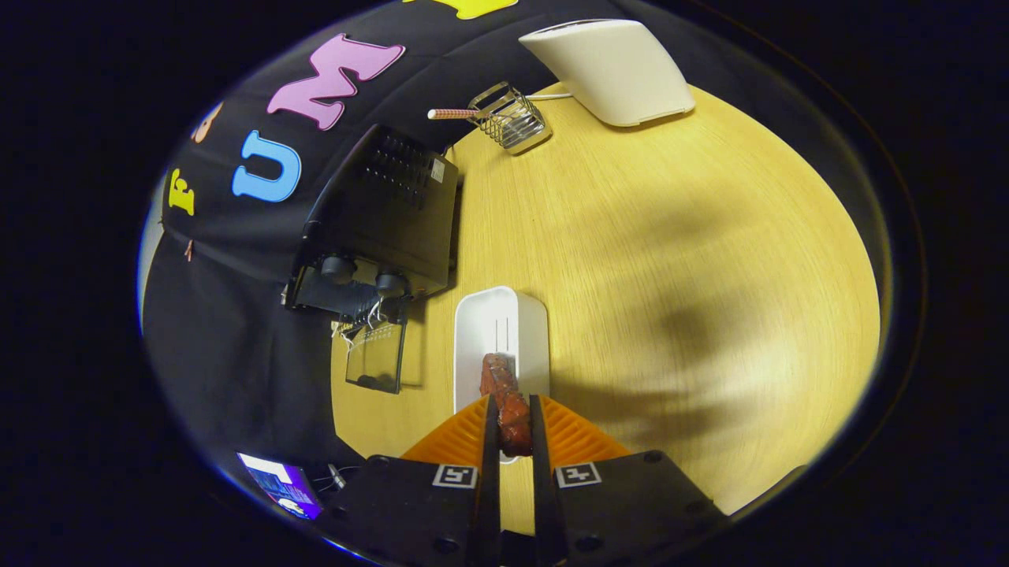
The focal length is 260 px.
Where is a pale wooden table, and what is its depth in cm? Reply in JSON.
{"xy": [671, 259], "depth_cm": 16.4}
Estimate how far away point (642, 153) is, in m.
0.20
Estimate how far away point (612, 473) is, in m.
0.06
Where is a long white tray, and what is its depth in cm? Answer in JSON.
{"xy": [502, 323], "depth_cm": 23.9}
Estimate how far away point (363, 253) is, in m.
0.22
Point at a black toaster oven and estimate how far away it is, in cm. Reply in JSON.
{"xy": [386, 213], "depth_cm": 25.3}
